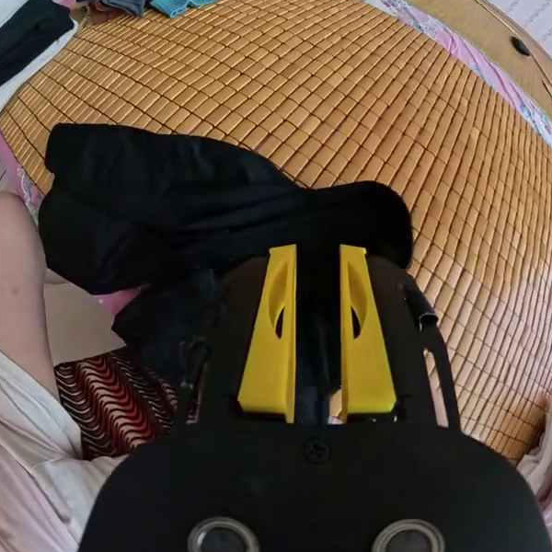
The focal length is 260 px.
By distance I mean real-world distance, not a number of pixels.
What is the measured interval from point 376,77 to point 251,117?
248mm

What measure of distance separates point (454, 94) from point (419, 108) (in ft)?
0.472

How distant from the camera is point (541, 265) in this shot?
359mm

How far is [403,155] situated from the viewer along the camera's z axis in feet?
1.116

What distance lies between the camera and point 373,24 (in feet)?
1.211

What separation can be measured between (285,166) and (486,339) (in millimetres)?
429

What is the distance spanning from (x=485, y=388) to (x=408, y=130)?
471 mm

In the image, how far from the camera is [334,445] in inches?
1.89

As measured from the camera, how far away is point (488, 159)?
0.371m

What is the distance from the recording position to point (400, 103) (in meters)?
0.349

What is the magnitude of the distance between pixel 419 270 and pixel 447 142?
0.257 metres

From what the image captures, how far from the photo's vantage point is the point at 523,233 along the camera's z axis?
365 mm

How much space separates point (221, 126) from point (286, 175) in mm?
117

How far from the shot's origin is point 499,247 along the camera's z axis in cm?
35.9

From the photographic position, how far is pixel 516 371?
0.335 meters

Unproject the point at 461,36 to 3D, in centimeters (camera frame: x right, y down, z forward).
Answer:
(54.8, -74.4, 43.7)

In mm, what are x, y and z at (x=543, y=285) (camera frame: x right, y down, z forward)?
(554, 38, 355)

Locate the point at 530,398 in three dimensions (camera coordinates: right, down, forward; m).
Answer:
(0.498, 0.274, 0.327)
